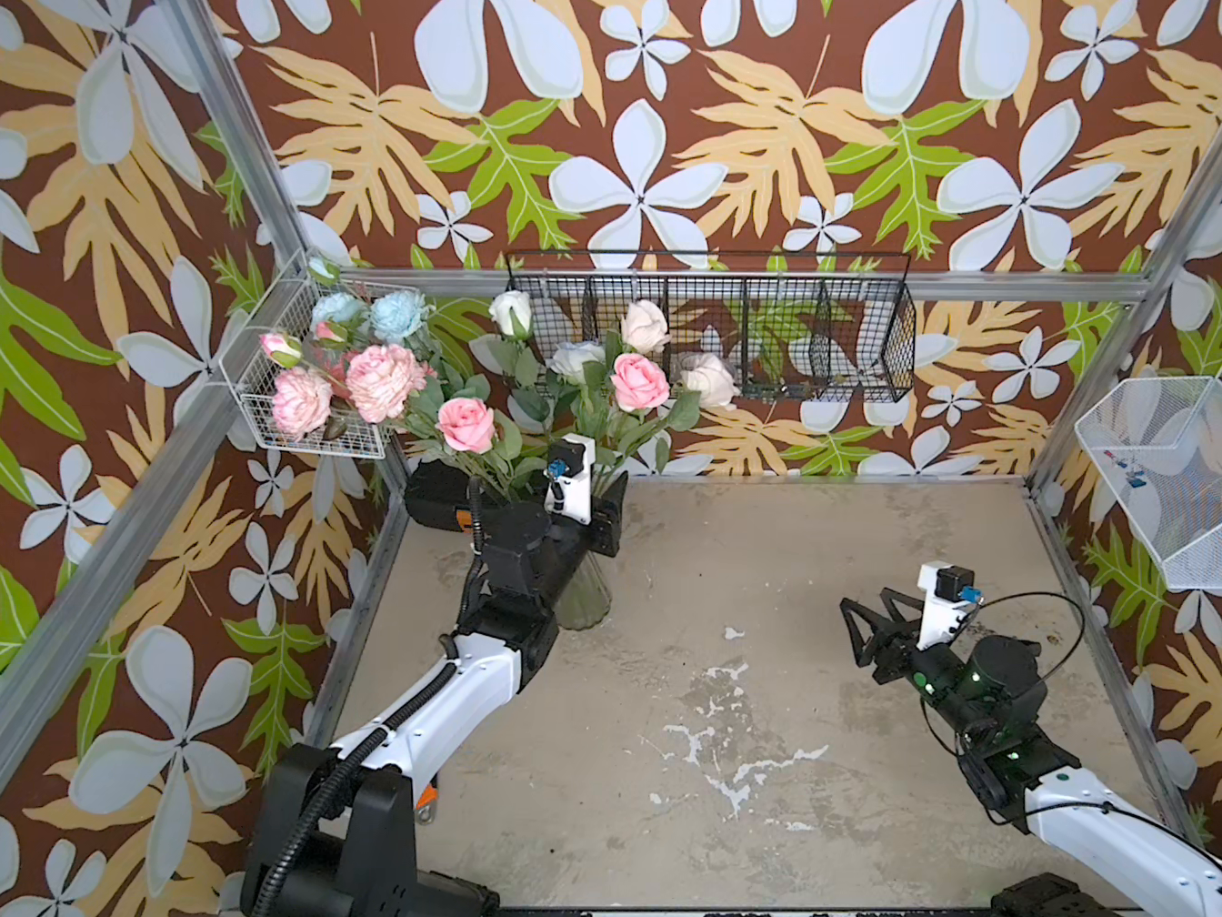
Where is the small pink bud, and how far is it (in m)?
(282, 348), 0.583 m
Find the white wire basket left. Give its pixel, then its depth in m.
(322, 367), 0.632 m
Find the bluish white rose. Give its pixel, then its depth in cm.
(568, 358), 81.4 cm
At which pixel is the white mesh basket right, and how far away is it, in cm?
(1221, 492), 83.4 cm
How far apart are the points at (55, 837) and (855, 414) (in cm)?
112.8
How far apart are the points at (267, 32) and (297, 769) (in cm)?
80.3
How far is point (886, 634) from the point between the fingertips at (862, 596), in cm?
9.9
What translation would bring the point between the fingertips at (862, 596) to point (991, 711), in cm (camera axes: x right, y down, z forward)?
7.9, 9.8, -16.7
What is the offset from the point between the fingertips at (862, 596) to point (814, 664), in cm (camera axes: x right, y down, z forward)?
-2.2, 11.5, 18.8
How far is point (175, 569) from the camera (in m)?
0.715
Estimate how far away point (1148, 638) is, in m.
0.983
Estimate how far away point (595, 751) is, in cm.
91.1
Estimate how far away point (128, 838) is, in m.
0.646
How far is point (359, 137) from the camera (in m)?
0.821
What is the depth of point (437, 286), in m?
0.942
